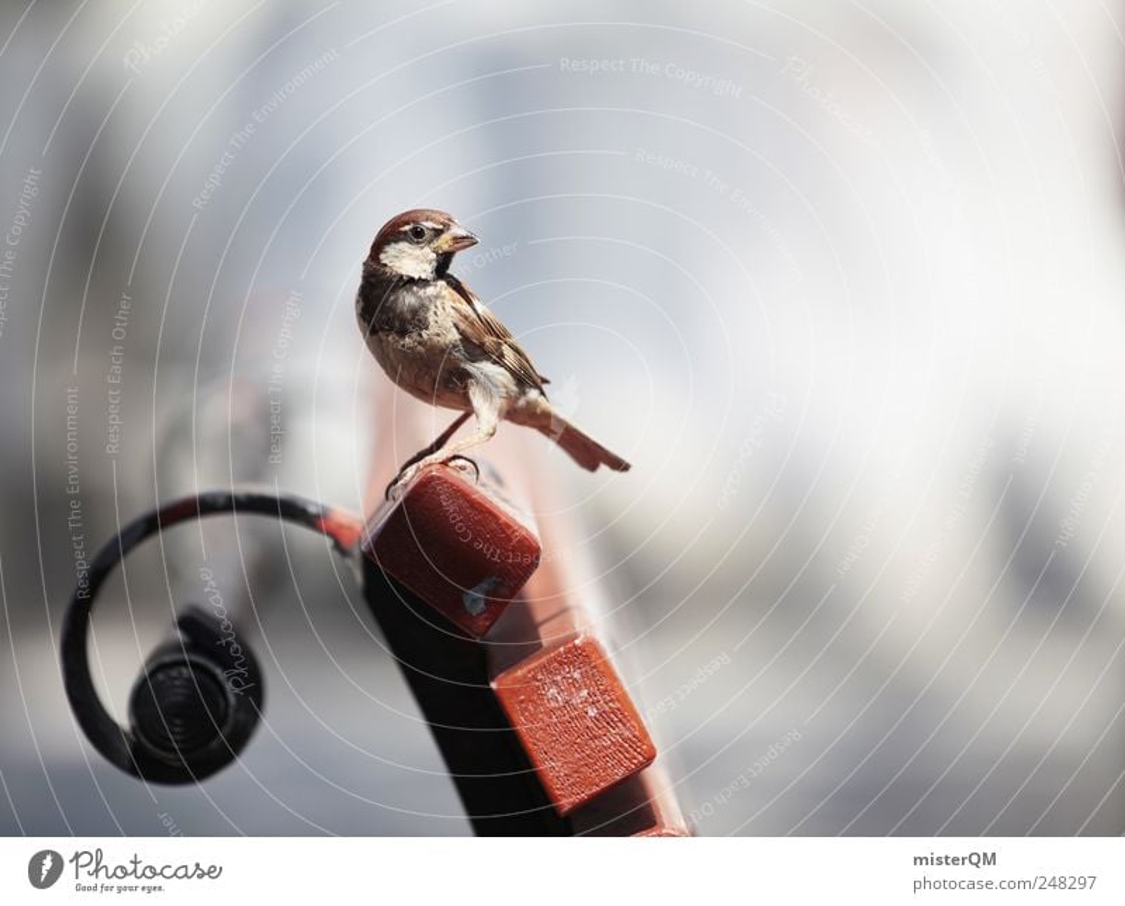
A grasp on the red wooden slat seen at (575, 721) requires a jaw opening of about 5.0cm.
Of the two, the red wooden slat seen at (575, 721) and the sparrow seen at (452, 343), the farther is the sparrow.
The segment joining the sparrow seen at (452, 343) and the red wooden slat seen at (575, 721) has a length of 16.3cm.
